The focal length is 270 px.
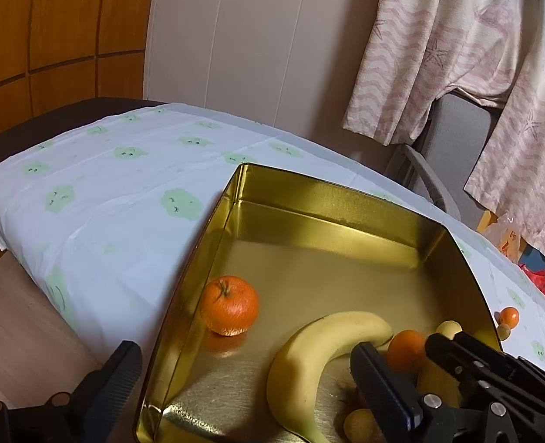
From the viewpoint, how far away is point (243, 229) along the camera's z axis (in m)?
0.279

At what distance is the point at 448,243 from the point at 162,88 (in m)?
1.573

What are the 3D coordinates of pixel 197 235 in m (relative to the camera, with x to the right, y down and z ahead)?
(-0.074, 0.013, 0.257)

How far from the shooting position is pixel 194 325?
0.176 meters

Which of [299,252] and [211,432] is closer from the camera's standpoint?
[211,432]

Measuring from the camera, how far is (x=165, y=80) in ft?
4.290

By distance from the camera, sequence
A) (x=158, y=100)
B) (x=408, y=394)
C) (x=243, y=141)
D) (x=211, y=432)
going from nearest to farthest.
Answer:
(x=408, y=394)
(x=211, y=432)
(x=243, y=141)
(x=158, y=100)

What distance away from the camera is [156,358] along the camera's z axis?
109 millimetres

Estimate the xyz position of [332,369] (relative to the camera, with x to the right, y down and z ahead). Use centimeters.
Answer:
(4.7, 10.7, 17.3)

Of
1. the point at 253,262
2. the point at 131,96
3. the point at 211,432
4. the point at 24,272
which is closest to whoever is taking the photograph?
the point at 211,432

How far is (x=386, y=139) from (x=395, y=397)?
115.1 cm

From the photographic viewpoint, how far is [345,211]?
316mm

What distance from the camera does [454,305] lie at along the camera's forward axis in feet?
0.817

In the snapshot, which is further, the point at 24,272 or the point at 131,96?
the point at 131,96

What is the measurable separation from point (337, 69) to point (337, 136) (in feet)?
1.144

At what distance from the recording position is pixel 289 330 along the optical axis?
0.193 meters

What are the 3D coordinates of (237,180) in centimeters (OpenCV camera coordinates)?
(-3.7, -4.4, 28.1)

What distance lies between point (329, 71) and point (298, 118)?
298 mm

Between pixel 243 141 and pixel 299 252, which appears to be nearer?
pixel 299 252

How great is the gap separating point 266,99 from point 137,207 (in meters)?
1.176

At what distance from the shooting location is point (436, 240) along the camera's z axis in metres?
0.314

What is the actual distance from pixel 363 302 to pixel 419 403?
0.184 m

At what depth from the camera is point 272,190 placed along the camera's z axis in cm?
30.8
